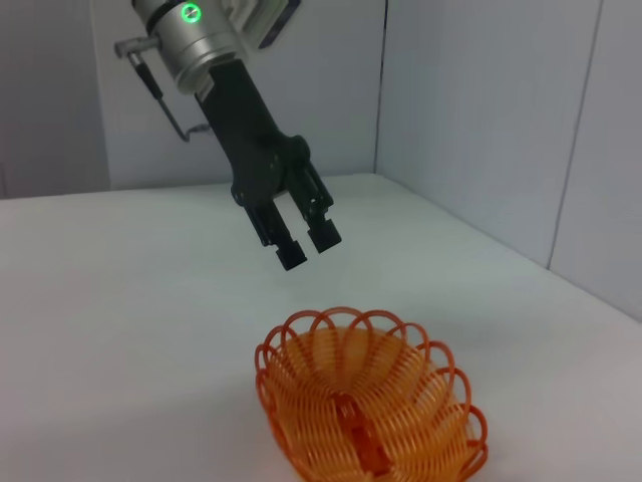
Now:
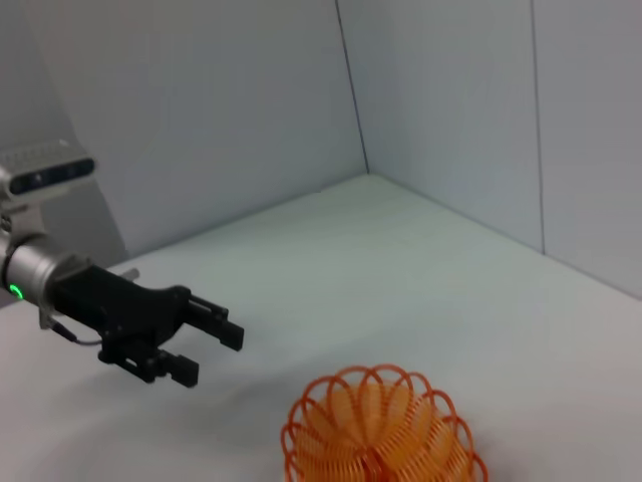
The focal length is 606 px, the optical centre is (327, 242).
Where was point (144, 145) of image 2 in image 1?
[158, 76]
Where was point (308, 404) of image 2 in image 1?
[288, 334]
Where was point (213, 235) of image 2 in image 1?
[203, 189]
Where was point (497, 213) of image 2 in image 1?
[506, 221]
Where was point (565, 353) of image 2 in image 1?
[565, 354]
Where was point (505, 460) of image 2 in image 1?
[494, 434]
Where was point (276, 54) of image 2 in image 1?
[314, 25]
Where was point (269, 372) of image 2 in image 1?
[243, 311]
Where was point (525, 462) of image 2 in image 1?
[516, 440]
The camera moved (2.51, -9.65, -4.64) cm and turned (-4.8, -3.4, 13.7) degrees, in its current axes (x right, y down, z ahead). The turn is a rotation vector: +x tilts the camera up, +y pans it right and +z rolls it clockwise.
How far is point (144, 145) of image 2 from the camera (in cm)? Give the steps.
Same point in image 1: (158, 76)
Lens distortion: small
Without the rotation = (158, 76) rotated by (4.8, 3.4, -13.7) degrees = (152, 65)
Shift in y = 65 - 145 = -80 px
Pixels from centre = 65 - 242 = -177 px
Depth = (focal length * move down - pixels from centre * move ahead) / shift = (606 * (-9.65) - (-177) * (-4.64)) / (-80) = (-5847.9 - 821.28) / (-80) = -6669.18 / (-80) = 83.4 cm
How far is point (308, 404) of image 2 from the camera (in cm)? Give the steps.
Same point in image 1: (288, 334)
Lens distortion: small
Without the rotation = (288, 334) rotated by (4.8, 3.4, -13.7) degrees = (341, 285)
Shift in y = 285 - 404 = -119 px
Pixels from centre = 285 - 242 = 43 px
Depth = (focal length * move down - pixels from centre * move ahead) / shift = (606 * (-9.65) - 43 * (-4.64)) / (-119) = (-5847.9 - (-199.52)) / (-119) = -5648.38 / (-119) = 47.5 cm
